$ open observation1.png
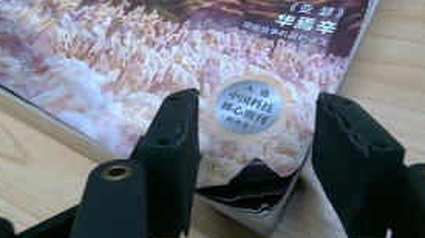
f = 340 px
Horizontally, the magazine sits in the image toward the left.
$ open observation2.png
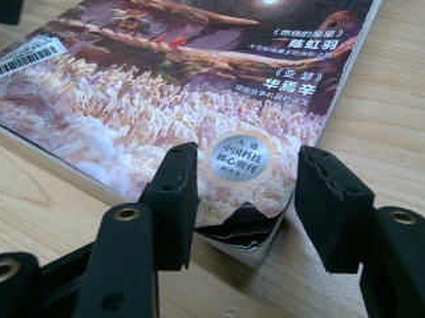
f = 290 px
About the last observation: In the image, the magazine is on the left.
